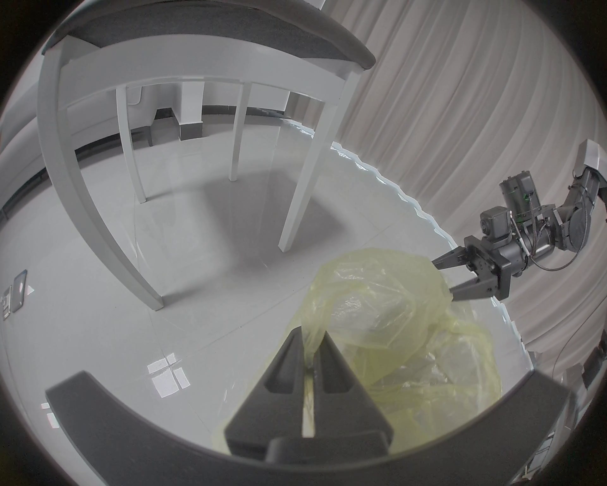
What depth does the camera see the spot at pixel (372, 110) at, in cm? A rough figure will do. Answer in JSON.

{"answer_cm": 105}

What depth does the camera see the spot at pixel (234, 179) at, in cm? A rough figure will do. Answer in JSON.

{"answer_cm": 58}

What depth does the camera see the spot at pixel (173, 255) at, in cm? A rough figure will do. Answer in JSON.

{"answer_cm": 33}

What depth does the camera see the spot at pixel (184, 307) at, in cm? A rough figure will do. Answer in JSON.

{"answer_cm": 28}

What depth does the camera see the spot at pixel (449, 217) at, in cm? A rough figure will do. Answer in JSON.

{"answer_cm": 91}

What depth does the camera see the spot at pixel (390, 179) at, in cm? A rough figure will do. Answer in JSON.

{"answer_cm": 117}

